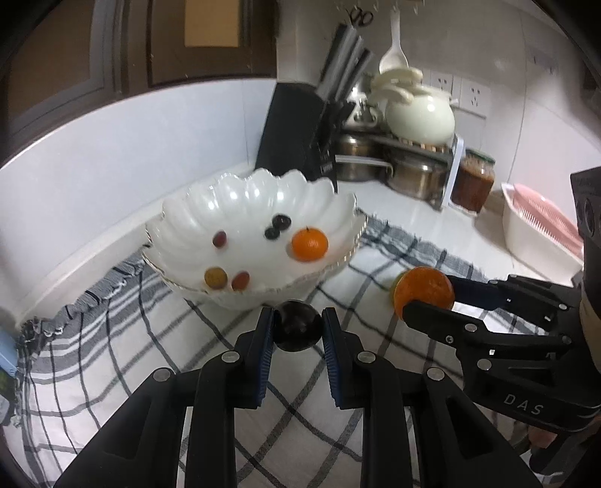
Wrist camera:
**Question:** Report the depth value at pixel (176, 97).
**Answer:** Approx. 277 mm.

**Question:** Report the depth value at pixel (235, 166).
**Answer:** Approx. 460 mm.

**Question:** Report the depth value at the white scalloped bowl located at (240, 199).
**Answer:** Approx. 380 mm.

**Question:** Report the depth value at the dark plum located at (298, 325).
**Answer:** Approx. 112 mm.

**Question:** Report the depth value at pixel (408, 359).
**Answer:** Approx. 196 mm.

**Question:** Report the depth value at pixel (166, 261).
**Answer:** Approx. 246 mm.

